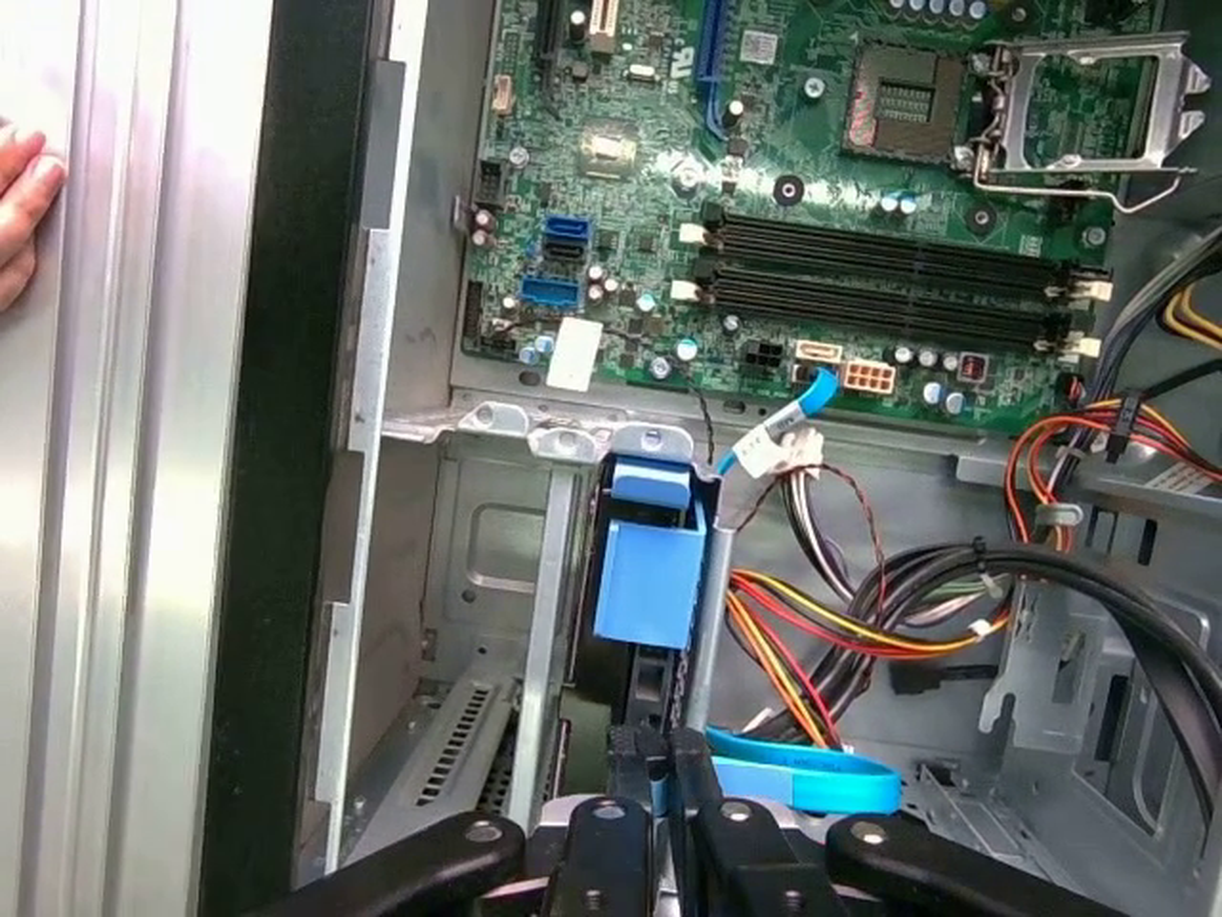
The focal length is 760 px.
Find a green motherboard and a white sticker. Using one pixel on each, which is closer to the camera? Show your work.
Green motherboard: pixel (690, 134), depth ≈ 28.7 cm
White sticker: pixel (579, 339), depth ≈ 24.1 cm
Depths: 24.1 < 28.7
Closer to the camera: white sticker
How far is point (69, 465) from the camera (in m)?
0.328
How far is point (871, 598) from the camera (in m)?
0.270
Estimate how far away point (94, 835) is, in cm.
34.6
